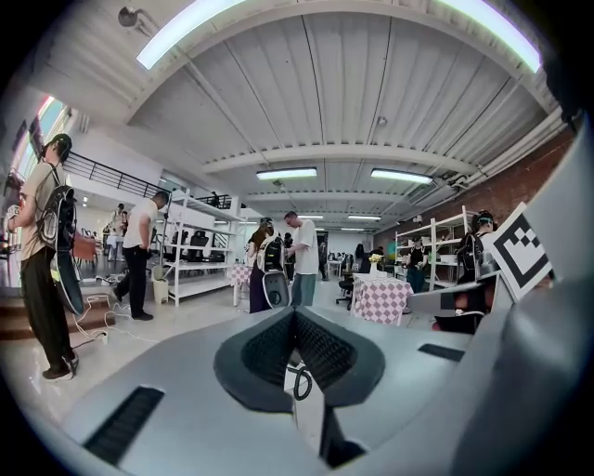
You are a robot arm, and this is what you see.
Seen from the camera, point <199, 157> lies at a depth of 251.8 centimeters.
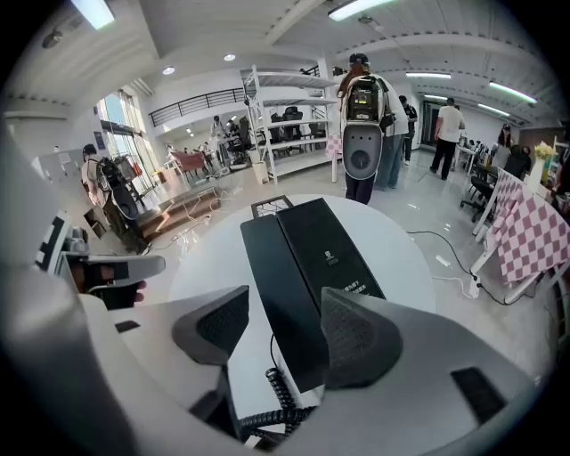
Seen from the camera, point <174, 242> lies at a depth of 150.6 centimeters.
